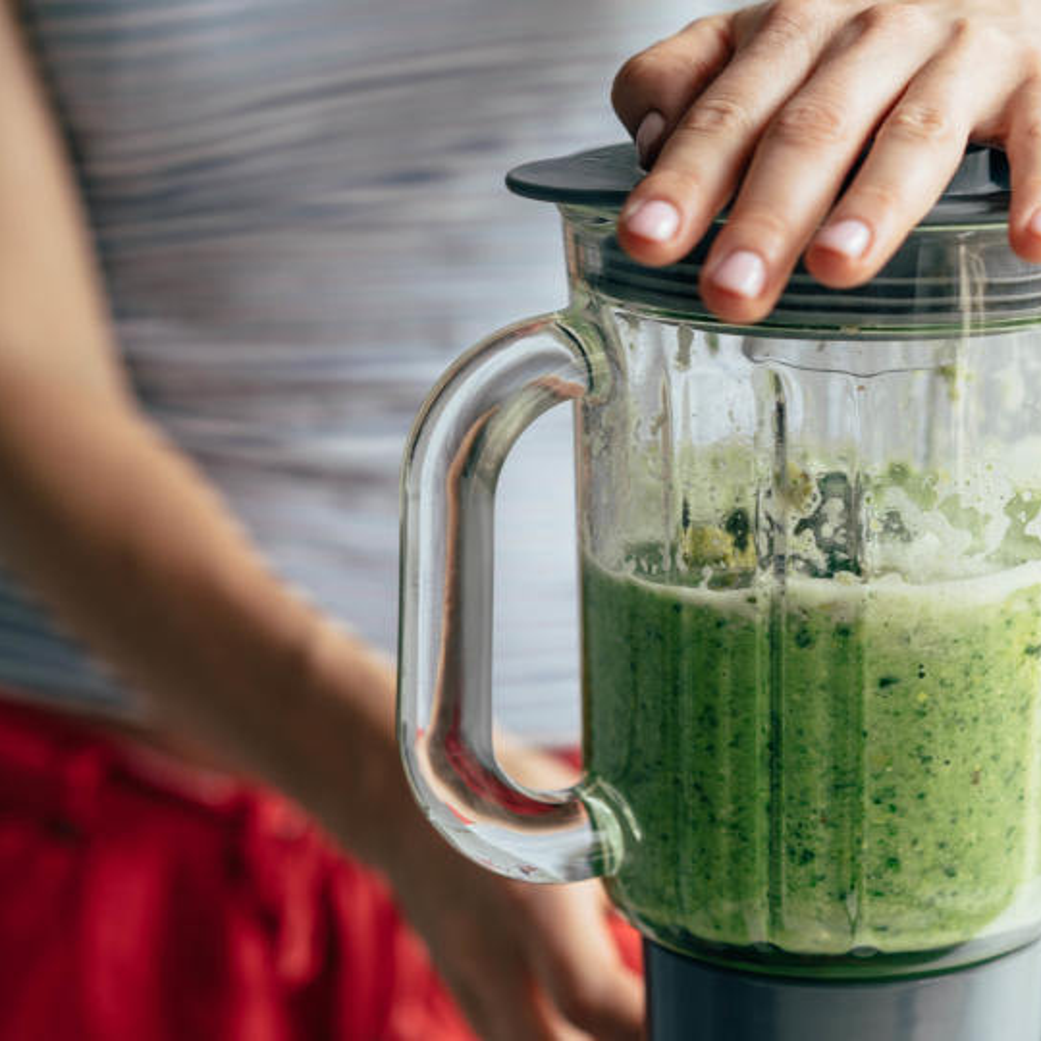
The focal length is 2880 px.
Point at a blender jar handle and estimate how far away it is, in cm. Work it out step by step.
Location: (465, 608)
Edges: (477, 346), (492, 870)
Span in pixels = √((492 − 477)² + (870 − 346)²) = 524 px
Real span ≈ 12.7 cm
Depth = focal length × real span ÷ span in pixels = 2880 × 12.7 ÷ 524 = 69.8 cm
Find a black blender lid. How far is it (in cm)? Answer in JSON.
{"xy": [953, 203], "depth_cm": 63.7}
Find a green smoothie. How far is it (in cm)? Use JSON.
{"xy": [853, 752], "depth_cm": 66.8}
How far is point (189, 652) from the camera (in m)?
0.881
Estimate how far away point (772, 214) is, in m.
0.611
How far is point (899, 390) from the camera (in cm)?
65.8
